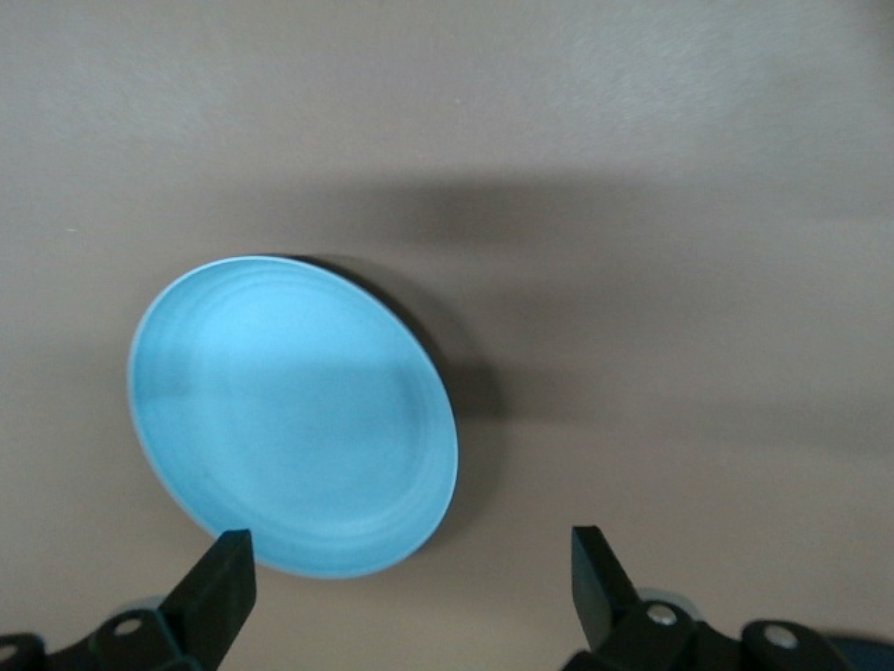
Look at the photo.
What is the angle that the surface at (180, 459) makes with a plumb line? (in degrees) about 60°
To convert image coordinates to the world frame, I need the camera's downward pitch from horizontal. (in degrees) about 67°
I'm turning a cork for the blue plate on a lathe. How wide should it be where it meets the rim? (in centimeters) about 19.3 centimetres
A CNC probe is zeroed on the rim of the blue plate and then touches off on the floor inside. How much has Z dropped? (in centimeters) about 1.8 centimetres
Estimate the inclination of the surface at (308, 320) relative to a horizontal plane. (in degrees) about 2°
